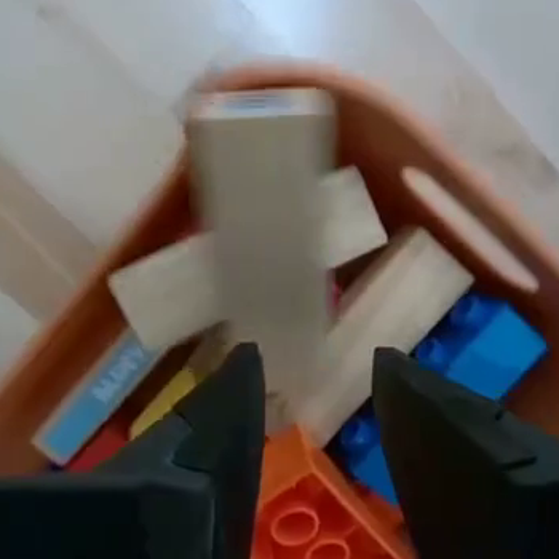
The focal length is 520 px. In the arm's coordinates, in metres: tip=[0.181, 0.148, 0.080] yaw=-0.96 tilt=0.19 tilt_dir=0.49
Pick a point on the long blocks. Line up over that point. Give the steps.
Long blocks: pixel (396, 320)
Where the gripper would land: (311, 330)
Error right in the picture ≈ 0.025 m
Error up in the picture ≈ -0.001 m
Picture right, in the arm's axes = (cos(yaw), sin(yaw)) = (cos(-0.96), sin(-0.96)) = (0.574, -0.819)
Picture up, in the arm's axes = (-sin(yaw), cos(yaw)) = (0.819, 0.574)
Move = error right × picture right + error up × picture up = 0.025 × (0.574, -0.819) + (-0.001) × (0.819, 0.574) = (0.014, -0.021) m
Goal = tip + move = (0.181, 0.148) + (0.014, -0.021) = (0.195, 0.127) m
Distance to move = √(0.014² + (-0.021)²) = 0.025 m
Lined up before the move (within 0.02 m)? 0.025 ≥ 0.02, so no
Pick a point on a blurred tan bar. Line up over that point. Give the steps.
Blurred tan bar: pixel (264, 211)
Where the gripper would land: (311, 330)
Error right in the picture ≈ -0.013 m
Error up in the picture ≈ 0.031 m
Picture right, in the arm's axes = (cos(yaw), sin(yaw)) = (cos(-0.96), sin(-0.96)) = (0.574, -0.819)
Picture up, in the arm's axes = (-sin(yaw), cos(yaw)) = (0.819, 0.574)
Move = error right × picture right + error up × picture up = -0.013 × (0.574, -0.819) + 0.031 × (0.819, 0.574) = (0.018, 0.028) m
Goal = tip + move = (0.181, 0.148) + (0.018, 0.028) = (0.199, 0.176) m
Distance to move = √(0.018² + 0.028²) = 0.033 m
Lined up before the move (within 0.02 m)? 0.033 ≥ 0.02, so no
